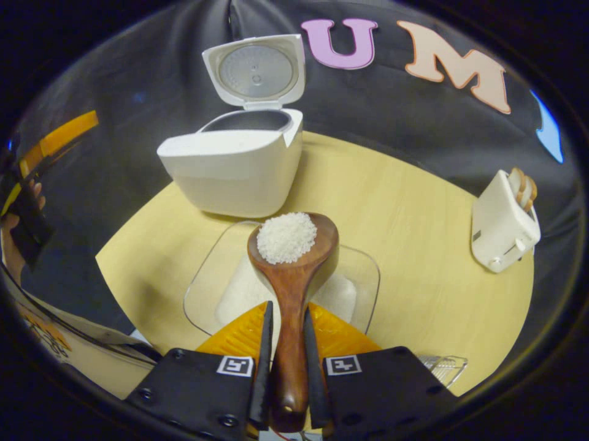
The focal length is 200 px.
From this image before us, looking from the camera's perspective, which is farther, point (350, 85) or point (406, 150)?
point (406, 150)

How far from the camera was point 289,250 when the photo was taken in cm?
14.2

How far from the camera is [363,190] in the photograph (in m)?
0.419

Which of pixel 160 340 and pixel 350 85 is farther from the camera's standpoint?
pixel 350 85

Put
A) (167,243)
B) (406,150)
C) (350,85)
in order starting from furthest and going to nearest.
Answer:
(406,150), (350,85), (167,243)

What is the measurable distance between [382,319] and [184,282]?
1.095 feet

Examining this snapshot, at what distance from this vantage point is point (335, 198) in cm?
40.4

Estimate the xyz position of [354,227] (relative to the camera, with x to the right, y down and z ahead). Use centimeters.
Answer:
(11.2, 1.5, 35.4)

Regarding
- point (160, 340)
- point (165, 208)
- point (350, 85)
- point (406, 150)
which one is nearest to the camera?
point (160, 340)

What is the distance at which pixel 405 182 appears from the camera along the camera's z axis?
17.13 inches

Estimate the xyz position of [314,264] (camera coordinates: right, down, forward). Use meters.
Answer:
(0.014, 0.034, 0.130)

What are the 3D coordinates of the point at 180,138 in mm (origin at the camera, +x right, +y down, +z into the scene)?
(-189, -159, 262)

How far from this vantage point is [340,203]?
39.4cm

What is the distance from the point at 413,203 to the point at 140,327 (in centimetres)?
64.1

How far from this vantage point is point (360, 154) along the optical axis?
0.521m

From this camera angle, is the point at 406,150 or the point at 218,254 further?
the point at 406,150

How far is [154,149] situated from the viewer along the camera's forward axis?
0.530 metres

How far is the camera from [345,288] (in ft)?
0.828

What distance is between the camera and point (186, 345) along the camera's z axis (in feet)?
0.703

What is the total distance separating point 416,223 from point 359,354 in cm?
37.2

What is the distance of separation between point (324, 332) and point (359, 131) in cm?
73.3

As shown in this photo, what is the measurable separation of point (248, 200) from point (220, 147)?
0.109m

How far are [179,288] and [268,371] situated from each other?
0.980 feet
